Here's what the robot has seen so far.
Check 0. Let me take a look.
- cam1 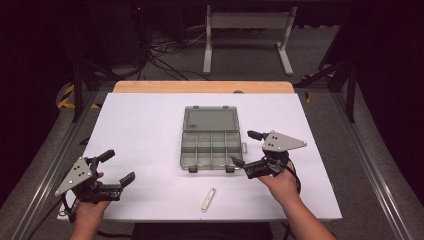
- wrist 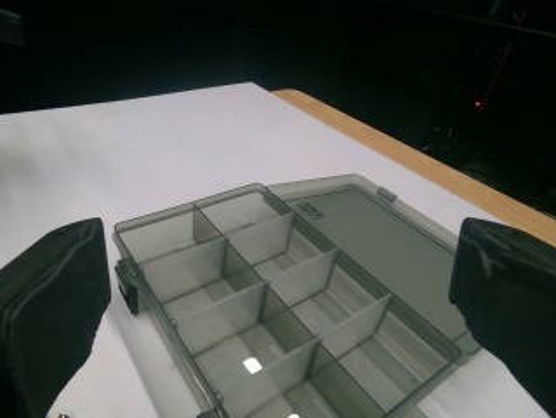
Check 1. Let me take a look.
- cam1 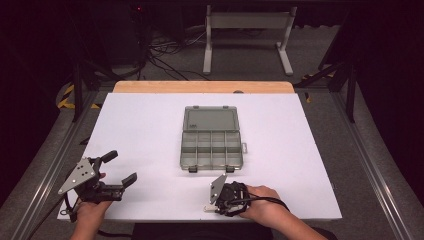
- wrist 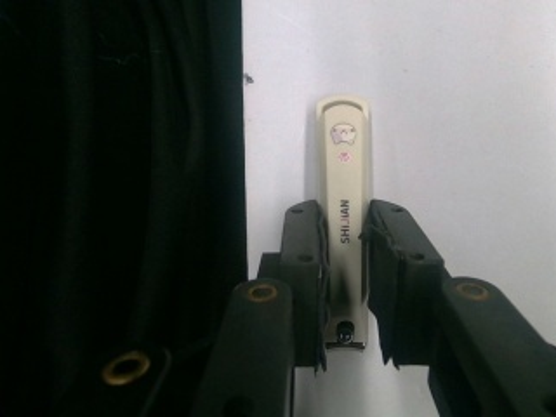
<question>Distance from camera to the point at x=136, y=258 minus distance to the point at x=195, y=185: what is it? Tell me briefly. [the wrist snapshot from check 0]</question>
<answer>Around -0.106 metres, I think.</answer>
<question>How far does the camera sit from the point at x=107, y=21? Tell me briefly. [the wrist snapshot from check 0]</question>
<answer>Roughly 0.667 metres.</answer>
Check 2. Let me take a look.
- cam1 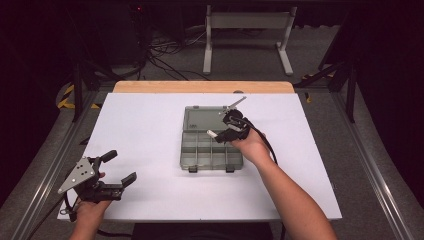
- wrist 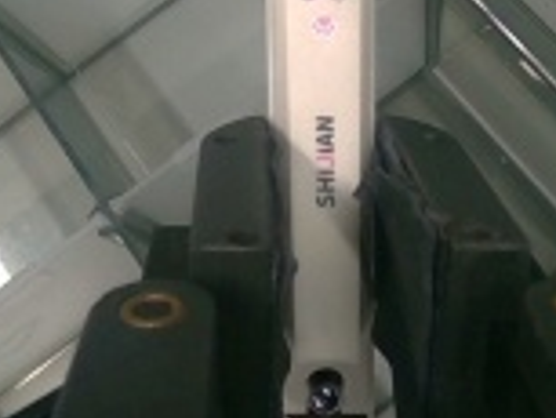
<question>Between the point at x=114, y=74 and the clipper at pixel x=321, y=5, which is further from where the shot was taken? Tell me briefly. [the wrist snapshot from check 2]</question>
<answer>I'd go with the point at x=114, y=74.</answer>
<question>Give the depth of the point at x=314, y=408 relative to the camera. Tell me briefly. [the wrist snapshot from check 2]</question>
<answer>Roughly 0.096 metres from the viewpoint.</answer>
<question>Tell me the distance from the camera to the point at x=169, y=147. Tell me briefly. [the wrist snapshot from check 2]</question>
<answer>0.165 metres or so.</answer>
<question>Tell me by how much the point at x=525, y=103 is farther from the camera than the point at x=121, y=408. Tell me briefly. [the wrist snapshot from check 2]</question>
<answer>About 0.098 metres further away.</answer>
